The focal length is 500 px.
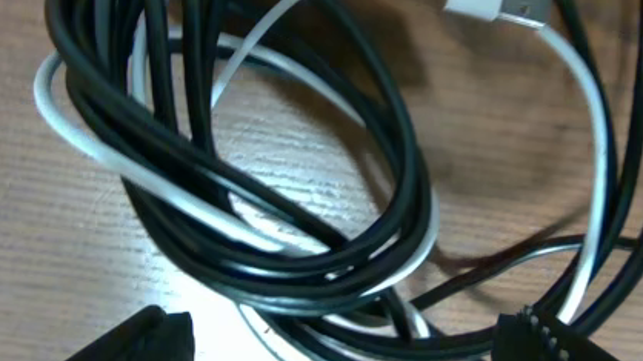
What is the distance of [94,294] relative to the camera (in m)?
0.171

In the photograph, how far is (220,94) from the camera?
0.138m

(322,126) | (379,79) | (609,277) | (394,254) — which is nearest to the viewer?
(394,254)

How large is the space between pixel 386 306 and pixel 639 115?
9.5cm

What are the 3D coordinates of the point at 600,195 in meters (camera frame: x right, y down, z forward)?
(0.070, 0.004, 0.121)

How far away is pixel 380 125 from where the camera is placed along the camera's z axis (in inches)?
5.25

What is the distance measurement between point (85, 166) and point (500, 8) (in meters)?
0.127

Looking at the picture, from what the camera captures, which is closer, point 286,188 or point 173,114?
point 173,114

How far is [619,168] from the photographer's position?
0.521 feet

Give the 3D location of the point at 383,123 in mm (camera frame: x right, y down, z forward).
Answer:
(17, -15, 134)

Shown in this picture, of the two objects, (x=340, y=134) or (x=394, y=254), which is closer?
(x=394, y=254)

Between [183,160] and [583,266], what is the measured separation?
0.097 metres

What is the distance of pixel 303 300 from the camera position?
101 millimetres

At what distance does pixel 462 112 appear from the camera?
6.02 inches

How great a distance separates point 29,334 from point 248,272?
0.388 ft

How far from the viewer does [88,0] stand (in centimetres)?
10.9

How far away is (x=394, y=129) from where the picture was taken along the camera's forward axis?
0.422ft

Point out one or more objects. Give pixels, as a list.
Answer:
- cables [309, 175]
